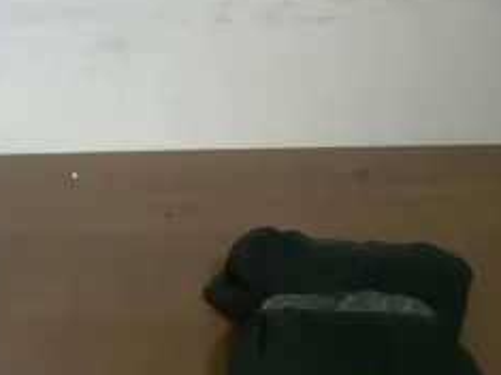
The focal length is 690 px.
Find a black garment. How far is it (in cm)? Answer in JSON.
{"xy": [282, 263], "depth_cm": 40.4}
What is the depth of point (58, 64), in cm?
59.3
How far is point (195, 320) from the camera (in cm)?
41.1
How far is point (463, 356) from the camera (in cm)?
31.6
